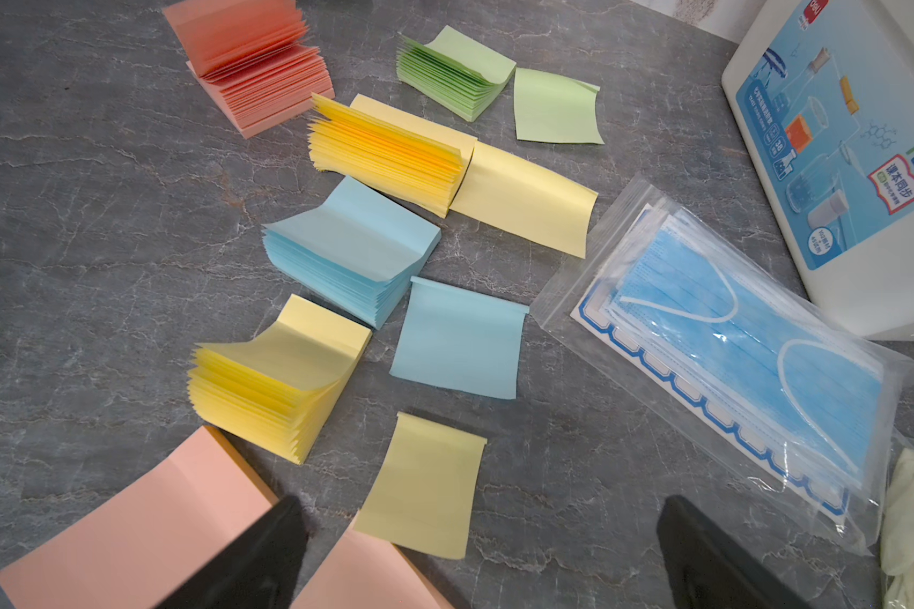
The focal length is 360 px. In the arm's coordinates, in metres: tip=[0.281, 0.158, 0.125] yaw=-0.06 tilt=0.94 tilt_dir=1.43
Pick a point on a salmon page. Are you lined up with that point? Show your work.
Salmon page: pixel (368, 589)
Where the gripper would land if lowered vertically: (459, 514)
Error right in the image ≈ -0.043 m
Error up in the image ≈ -0.031 m
Image right, in the arm's axes = (cos(yaw), sin(yaw)) = (cos(-0.06), sin(-0.06)) = (0.998, -0.060)
Image up, in the arm's axes = (-sin(yaw), cos(yaw)) = (0.060, 0.998)
Move = error right × image right + error up × image up = -0.043 × (0.998, -0.060) + (-0.031) × (0.060, 0.998) = (-0.045, -0.028) m
Target = tip + move = (0.281, 0.158) + (-0.045, -0.028) = (0.236, 0.130) m
Distance to move = √((-0.045)² + (-0.028)²) = 0.053 m
Lined up (within 0.02 m)? 0.053 ≥ 0.02, so no
